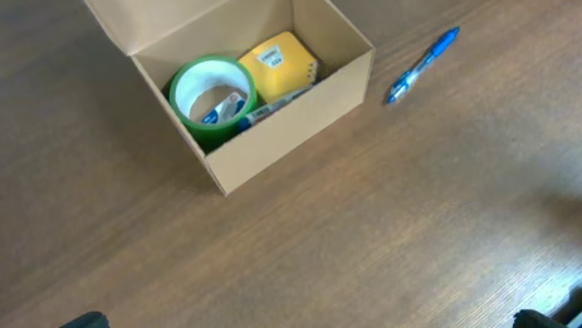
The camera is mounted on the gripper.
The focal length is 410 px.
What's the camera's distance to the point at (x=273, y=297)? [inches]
It's about 15.8 in away.

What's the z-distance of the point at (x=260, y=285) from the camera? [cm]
That's 40.5 cm.

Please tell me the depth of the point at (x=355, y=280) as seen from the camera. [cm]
It's 40.2 cm away.

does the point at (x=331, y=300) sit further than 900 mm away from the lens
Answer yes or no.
no

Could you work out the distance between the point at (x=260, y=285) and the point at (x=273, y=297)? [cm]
The distance is about 1.7 cm.

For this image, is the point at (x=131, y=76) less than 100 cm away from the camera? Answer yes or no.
yes

